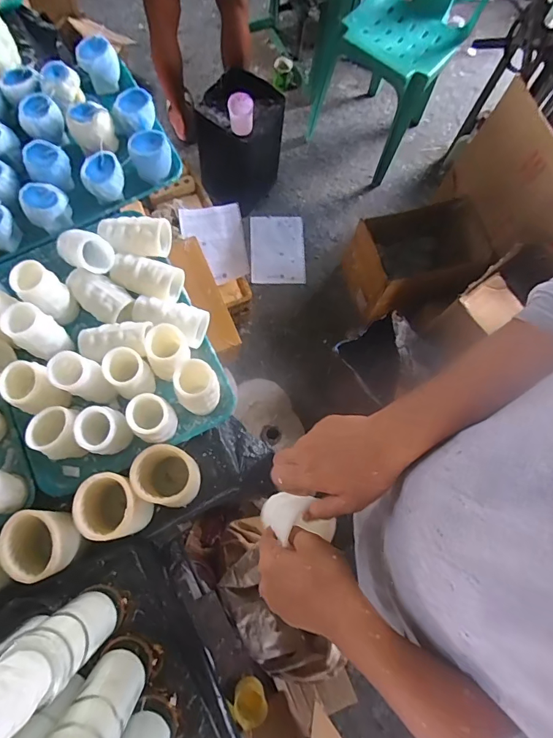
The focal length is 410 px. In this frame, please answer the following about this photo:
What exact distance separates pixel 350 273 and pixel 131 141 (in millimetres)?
859

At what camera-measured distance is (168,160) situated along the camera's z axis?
2.564 feet

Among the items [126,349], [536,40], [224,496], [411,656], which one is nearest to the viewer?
[411,656]

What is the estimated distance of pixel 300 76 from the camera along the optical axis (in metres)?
1.780

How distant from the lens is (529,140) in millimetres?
1143

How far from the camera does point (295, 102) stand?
177.9 cm

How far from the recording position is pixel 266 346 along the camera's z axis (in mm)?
1456

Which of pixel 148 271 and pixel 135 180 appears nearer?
pixel 148 271

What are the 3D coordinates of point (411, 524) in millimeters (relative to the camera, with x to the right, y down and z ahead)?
(120, 142, 371)

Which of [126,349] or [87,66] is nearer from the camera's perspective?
[126,349]

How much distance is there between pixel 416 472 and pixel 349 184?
153.8 centimetres

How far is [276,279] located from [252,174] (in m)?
0.363

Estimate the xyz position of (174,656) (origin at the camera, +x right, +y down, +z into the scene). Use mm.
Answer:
(-144, 404, 540)

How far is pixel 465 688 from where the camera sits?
31.9cm

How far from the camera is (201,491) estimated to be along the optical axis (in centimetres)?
65.1

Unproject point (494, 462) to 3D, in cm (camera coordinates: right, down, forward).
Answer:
(15.9, 7.1, 31.3)

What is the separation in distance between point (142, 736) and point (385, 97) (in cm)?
211.8

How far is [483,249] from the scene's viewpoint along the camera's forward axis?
1.460 meters

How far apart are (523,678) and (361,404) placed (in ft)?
3.847

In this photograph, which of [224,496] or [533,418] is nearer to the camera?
[533,418]

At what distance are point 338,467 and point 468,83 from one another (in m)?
2.107

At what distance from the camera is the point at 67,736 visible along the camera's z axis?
1.133 feet

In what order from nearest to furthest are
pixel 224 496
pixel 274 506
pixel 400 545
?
pixel 400 545 → pixel 274 506 → pixel 224 496
